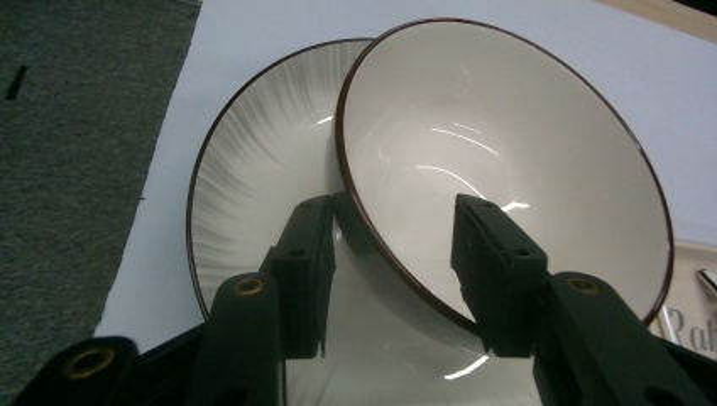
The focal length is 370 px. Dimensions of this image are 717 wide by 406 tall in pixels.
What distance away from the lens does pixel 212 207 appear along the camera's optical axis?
0.425 feet

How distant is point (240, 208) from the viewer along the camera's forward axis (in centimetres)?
14.3

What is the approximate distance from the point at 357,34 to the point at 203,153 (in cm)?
13.8

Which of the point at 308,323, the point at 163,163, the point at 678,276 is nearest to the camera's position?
the point at 308,323

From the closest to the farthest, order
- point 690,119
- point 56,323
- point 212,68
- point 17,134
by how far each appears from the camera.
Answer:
point 212,68, point 690,119, point 56,323, point 17,134

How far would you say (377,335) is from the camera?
0.143 metres

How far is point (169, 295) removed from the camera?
5.54 inches

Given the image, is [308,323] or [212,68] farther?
[212,68]

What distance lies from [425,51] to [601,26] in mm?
278

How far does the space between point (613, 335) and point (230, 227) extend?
0.391ft

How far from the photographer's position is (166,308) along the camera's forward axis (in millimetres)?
138

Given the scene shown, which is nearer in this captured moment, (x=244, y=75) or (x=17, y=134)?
(x=244, y=75)

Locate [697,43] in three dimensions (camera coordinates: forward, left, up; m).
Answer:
(0.357, -0.330, 0.156)

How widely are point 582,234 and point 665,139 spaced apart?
20.5 centimetres

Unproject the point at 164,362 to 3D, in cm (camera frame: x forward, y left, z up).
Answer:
(6.1, 3.3, -2.7)

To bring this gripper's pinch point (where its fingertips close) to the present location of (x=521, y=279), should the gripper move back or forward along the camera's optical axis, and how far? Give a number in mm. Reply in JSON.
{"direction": "back", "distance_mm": 44}

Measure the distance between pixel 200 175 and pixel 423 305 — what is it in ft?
0.284

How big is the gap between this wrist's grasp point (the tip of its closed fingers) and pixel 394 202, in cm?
5.2

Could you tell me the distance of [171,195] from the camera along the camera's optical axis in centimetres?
15.7

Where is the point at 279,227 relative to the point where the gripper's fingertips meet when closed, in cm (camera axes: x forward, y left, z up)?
(4.0, 4.3, -0.3)

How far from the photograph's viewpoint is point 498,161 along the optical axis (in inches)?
6.56

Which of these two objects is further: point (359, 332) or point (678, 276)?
point (678, 276)

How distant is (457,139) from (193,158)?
120mm

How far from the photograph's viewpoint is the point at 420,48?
0.429ft

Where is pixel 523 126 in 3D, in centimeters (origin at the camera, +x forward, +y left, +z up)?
(15.6, -7.0, 3.3)

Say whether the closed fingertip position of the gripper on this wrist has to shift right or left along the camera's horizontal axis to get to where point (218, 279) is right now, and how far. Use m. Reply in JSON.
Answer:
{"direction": "left", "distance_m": 0.057}

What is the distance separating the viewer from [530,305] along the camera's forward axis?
7.1 centimetres
